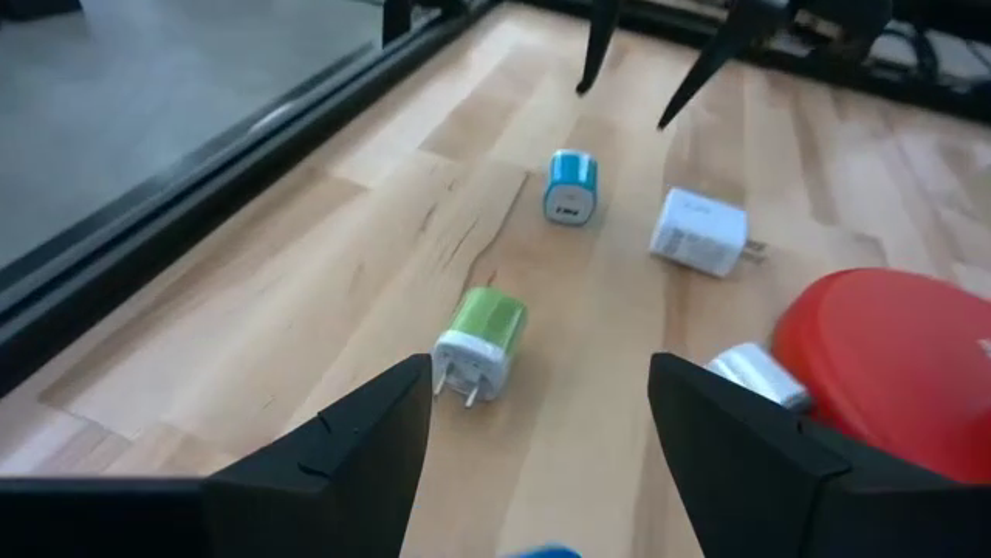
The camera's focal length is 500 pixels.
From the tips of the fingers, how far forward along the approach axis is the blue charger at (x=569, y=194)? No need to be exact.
18 centimeters
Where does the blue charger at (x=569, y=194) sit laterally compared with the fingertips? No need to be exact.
right 3 centimeters
